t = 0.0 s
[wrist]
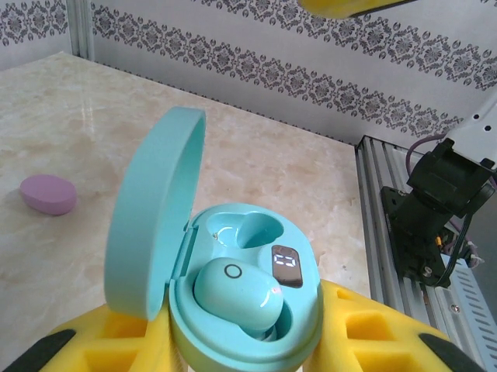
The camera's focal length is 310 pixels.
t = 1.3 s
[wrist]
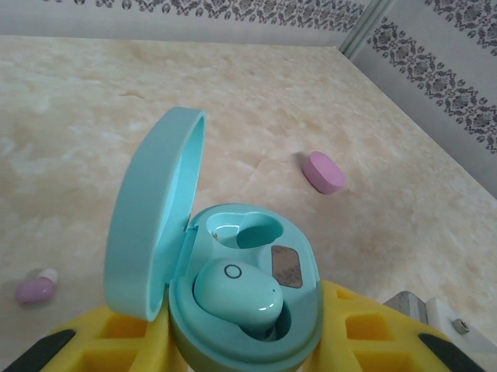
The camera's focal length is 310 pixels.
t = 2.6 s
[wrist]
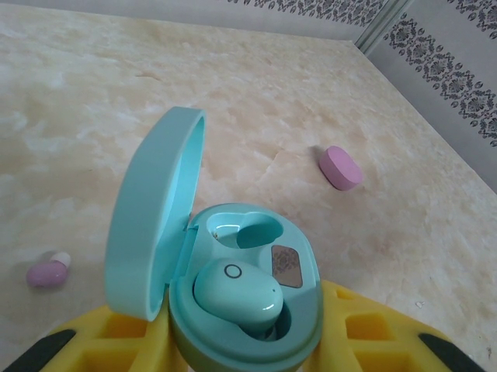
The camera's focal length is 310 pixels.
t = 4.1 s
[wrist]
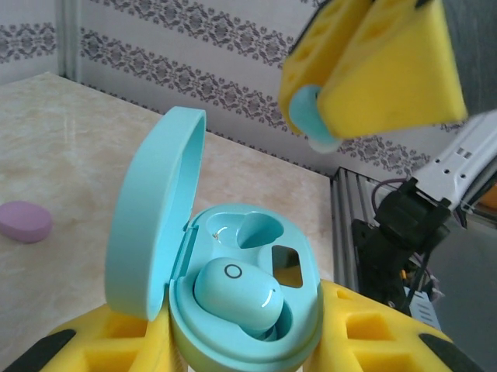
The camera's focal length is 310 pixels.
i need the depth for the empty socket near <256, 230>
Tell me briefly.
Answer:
Maybe 11 cm.
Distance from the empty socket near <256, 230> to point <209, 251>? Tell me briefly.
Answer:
Estimated: 3 cm.
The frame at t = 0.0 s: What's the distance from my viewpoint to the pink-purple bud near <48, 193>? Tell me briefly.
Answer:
The camera is 34 cm from the pink-purple bud near <48, 193>.
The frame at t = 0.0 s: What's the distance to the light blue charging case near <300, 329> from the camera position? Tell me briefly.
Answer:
The camera is 7 cm from the light blue charging case near <300, 329>.
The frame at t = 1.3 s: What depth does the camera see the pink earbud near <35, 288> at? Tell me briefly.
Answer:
Close to 20 cm.
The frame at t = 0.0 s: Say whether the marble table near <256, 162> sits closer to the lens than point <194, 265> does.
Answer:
No.
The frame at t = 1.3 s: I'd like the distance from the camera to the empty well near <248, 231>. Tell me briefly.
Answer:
It's 11 cm away.
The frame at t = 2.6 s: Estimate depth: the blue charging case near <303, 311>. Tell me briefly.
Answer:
Roughly 7 cm from the viewpoint.
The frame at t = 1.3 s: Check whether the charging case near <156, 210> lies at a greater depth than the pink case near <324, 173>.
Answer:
No.
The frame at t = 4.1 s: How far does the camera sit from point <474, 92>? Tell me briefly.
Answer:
That's 9 cm.
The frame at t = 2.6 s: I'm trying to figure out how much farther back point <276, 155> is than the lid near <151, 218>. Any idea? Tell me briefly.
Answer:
Point <276, 155> sits 32 cm further back.
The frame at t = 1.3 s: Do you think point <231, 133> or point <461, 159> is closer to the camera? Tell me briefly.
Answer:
Point <231, 133>, it seems.
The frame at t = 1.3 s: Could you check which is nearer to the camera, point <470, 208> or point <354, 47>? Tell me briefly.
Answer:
Point <470, 208>, by the look of it.
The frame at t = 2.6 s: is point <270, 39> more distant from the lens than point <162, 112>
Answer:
Yes.
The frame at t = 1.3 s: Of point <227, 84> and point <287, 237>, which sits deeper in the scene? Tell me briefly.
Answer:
Point <227, 84>, by depth.
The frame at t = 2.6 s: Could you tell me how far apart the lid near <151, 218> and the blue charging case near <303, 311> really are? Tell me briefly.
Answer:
4 cm or so.
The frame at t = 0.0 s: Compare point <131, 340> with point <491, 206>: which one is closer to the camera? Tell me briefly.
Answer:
The nearer one is point <131, 340>.
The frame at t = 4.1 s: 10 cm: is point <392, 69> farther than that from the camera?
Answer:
No.
